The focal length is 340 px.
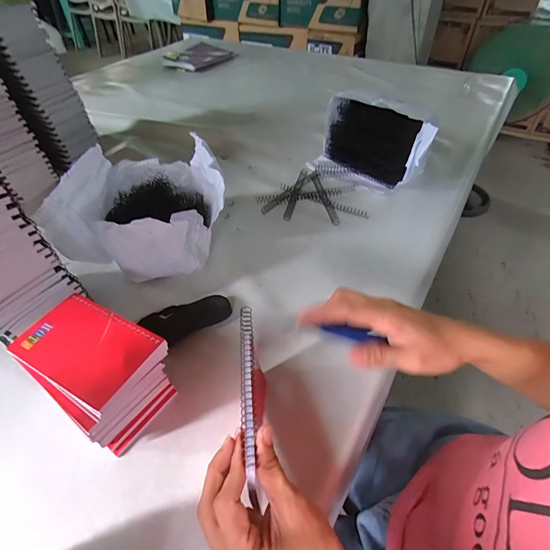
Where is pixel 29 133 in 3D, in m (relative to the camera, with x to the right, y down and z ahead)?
(-0.442, -0.253, 0.613)

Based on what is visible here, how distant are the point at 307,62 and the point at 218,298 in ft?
2.92

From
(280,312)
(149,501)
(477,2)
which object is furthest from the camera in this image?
(477,2)

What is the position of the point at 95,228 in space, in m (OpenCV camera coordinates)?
(-0.235, -0.061, 0.447)

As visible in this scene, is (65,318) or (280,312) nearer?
(65,318)

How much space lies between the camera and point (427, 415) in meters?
0.48

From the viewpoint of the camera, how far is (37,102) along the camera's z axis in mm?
620

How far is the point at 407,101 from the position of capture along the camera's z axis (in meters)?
0.97

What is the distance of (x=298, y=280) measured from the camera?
490 millimetres

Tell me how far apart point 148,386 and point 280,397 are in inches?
5.43

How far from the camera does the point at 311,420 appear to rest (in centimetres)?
36.0

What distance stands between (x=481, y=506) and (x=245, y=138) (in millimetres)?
729

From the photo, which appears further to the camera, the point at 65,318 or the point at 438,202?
the point at 438,202

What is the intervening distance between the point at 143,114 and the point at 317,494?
93.2 cm

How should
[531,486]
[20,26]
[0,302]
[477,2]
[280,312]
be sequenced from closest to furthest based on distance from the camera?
[531,486] → [0,302] → [280,312] → [20,26] → [477,2]

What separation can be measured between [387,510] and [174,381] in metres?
0.28

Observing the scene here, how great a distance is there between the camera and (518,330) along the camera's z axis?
135.6 cm

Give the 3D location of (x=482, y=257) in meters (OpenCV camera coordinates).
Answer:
(0.963, -0.081, 1.584)

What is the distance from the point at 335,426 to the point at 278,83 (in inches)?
40.93

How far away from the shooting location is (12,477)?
32.9cm

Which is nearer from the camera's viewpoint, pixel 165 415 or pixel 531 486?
pixel 531 486

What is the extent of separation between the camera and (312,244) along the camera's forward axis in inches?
21.23

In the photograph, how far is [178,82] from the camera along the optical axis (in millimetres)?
1138
